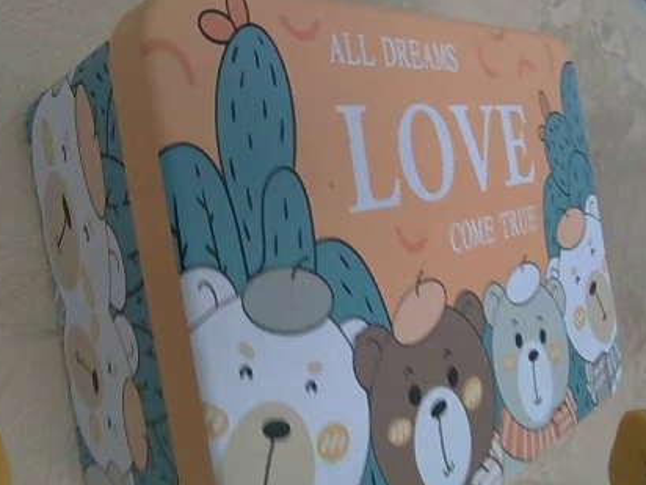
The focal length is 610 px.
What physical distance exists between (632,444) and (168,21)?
102 millimetres

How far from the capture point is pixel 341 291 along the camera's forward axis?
133mm

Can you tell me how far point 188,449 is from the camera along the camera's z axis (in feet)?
0.372

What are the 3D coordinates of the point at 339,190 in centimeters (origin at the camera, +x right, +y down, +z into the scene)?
(0.4, -1.1, 13.5)

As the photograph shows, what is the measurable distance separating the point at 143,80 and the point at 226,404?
60 millimetres

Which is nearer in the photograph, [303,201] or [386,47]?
[303,201]

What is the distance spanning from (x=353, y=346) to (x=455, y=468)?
4.7 cm

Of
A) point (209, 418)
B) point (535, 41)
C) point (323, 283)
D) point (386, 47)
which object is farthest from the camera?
point (535, 41)

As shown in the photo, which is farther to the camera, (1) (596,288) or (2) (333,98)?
(1) (596,288)

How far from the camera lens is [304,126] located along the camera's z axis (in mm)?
129

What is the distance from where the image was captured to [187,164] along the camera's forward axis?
0.109m

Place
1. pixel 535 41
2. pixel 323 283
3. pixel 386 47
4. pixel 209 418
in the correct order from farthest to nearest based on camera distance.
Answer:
pixel 535 41 → pixel 386 47 → pixel 323 283 → pixel 209 418

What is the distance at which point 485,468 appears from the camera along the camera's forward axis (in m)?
0.163

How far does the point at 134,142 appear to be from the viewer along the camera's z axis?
11.1 centimetres

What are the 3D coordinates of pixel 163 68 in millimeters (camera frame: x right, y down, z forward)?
(-29, -31, 107)

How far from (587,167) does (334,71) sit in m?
0.127

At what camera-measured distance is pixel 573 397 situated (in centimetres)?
20.0

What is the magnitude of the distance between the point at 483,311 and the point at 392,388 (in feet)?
0.139

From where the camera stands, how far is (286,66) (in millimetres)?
127

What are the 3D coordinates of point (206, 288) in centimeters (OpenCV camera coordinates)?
(-2.1, 0.8, 11.0)

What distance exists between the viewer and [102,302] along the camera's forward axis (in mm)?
136

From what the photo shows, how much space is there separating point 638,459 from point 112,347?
104 mm
